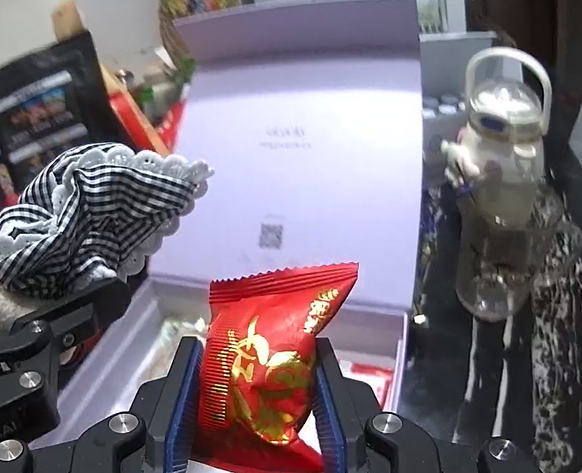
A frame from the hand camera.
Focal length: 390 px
whether the spot at pixel (538, 77) is farther from the viewer than the spot at pixel (193, 196)
Write 1 for yes and 0 for no.
1

I want to know how far the spot at pixel (122, 78) is from the camera. Give it in centimetres.
~58.8 cm

Depth-wise, which is further back, the spot at pixel (464, 246) or the spot at pixel (94, 295)?
the spot at pixel (464, 246)

Which of the spot at pixel (316, 78) and the spot at pixel (247, 430) is at the greater distance from the camera?
the spot at pixel (316, 78)

For the log: distance between the spot at pixel (193, 196) and the spot at pixel (94, 295) in centimetres?
~6.6 cm

Measure the spot at pixel (464, 246) to the spot at pixel (538, 77), straight line. Give it in centimetres.
~18.7 cm

